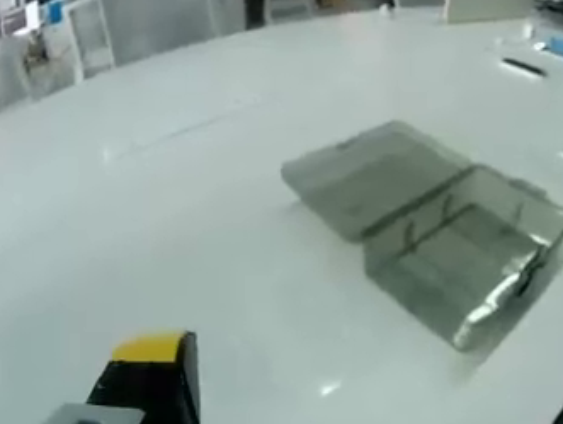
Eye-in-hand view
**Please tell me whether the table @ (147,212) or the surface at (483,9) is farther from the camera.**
surface at (483,9)

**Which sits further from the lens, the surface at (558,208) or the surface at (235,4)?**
surface at (235,4)

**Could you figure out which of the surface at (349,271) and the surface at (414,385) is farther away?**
surface at (349,271)

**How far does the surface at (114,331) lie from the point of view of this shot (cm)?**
28.9

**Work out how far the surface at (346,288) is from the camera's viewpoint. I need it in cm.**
29.3

